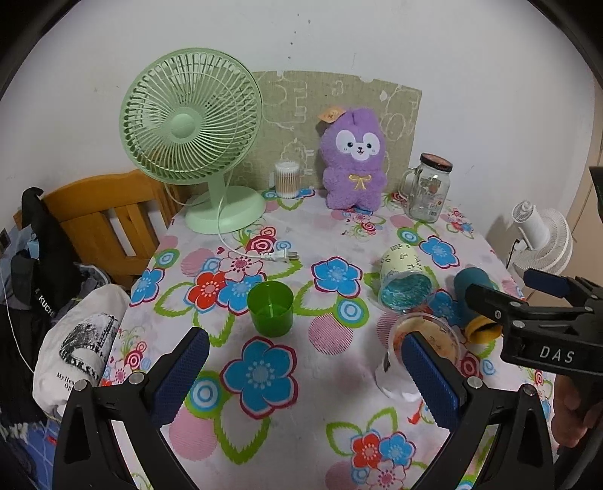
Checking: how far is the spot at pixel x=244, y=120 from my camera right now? Approx. 267 millimeters
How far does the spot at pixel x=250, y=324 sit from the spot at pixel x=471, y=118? Approx. 706 millimeters
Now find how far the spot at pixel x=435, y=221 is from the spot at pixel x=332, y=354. Approx. 385 millimeters
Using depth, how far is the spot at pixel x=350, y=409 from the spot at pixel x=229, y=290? Approx. 221 millimeters
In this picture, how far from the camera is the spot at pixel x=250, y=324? Approx. 277 millimeters
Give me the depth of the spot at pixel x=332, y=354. Approx. 250 millimeters
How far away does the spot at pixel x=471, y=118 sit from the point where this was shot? Approx. 407 millimeters
